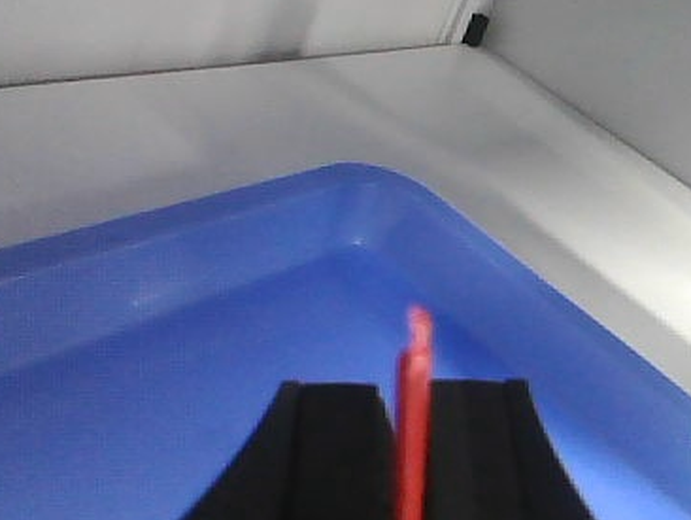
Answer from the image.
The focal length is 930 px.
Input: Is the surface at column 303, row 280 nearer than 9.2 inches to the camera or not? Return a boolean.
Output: false
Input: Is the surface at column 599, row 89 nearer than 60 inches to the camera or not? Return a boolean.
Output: true
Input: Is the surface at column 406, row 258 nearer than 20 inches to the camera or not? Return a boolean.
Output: true
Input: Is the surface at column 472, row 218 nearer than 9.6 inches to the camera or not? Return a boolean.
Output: false
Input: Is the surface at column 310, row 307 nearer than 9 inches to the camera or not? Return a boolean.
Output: false
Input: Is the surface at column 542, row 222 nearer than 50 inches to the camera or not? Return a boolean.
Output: true
